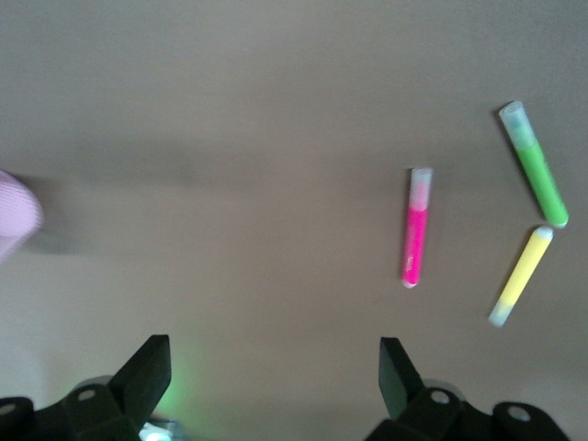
In gripper coordinates, the offset from the fingertips to the pink cup at (16, 216) is 9.7 in to the left, 2.2 in up and 6.4 in forward.
